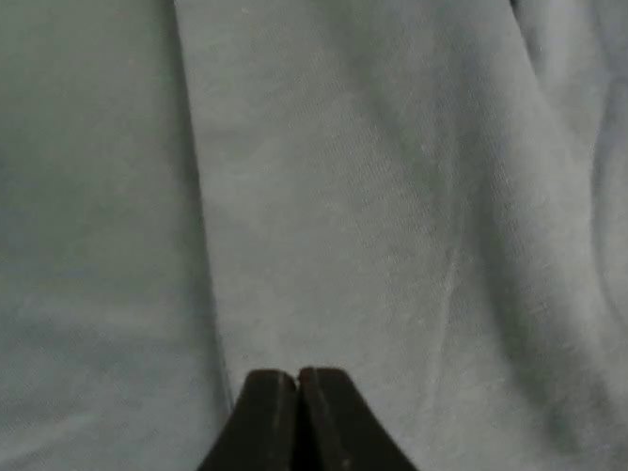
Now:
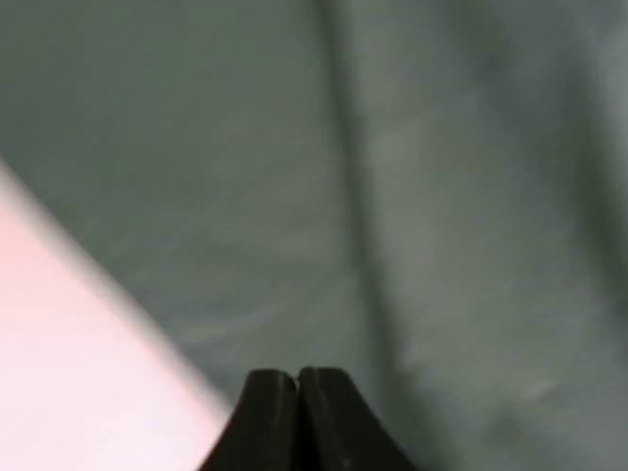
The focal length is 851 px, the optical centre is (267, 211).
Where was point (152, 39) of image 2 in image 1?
out of view
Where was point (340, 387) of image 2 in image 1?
on the gripper
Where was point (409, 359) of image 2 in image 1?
hidden
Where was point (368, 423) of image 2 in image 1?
on the gripper
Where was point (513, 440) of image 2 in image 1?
out of view
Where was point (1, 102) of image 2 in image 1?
out of view
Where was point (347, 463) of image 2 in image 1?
on the gripper
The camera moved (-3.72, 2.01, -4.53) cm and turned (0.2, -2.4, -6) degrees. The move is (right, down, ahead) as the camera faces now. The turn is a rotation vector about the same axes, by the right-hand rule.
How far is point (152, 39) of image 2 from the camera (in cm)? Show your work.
In image 1: out of view, so can't triangulate
Depth by eye ≈ 25.0 cm
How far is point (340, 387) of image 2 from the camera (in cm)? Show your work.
In image 1: it moves with the camera, so can't triangulate
Depth by eye ≈ 10.7 cm
